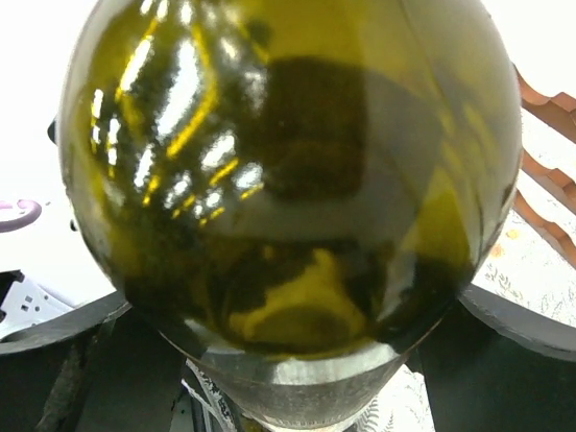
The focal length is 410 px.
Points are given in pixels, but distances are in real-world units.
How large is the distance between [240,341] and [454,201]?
0.046 m

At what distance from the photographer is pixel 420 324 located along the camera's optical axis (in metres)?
0.081

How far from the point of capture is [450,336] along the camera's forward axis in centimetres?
8.0

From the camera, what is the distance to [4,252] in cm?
34.9

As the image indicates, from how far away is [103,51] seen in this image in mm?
67

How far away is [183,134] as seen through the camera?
0.209 feet

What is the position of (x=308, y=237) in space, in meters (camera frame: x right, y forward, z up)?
(0.003, 0.066, -0.003)

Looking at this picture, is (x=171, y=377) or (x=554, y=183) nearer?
(x=171, y=377)

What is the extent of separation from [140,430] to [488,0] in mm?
799

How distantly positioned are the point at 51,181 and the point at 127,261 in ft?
2.296

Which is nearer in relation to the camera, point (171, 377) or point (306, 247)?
point (306, 247)

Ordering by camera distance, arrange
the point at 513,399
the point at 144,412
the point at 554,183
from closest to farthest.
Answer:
1. the point at 513,399
2. the point at 144,412
3. the point at 554,183

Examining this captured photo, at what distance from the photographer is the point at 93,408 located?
2.49 inches

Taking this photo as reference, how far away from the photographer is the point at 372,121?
62mm

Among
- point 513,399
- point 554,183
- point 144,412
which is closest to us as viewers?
point 513,399

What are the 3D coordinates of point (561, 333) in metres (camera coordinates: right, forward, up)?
(0.050, 0.072, -0.021)

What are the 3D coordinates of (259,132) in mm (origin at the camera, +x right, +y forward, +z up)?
(-4, 61, 13)

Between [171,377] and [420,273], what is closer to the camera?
[420,273]

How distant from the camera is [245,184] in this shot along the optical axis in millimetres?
64

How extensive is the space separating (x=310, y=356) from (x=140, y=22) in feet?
0.209

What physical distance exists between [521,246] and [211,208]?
0.616m

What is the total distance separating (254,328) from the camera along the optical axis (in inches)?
2.92

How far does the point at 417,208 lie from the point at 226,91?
0.036 m
